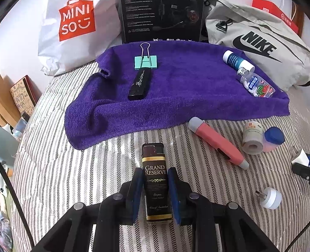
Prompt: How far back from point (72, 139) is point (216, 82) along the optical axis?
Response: about 3.2 inches

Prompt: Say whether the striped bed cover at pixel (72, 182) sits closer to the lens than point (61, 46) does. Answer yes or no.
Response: yes

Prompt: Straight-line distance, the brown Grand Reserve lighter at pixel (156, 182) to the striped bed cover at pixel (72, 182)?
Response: about 3.8 inches

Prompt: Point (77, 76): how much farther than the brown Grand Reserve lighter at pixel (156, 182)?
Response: about 5.6 inches

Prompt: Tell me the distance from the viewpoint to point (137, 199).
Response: about 3.1 inches

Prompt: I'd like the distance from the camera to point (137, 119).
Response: about 5.5 inches

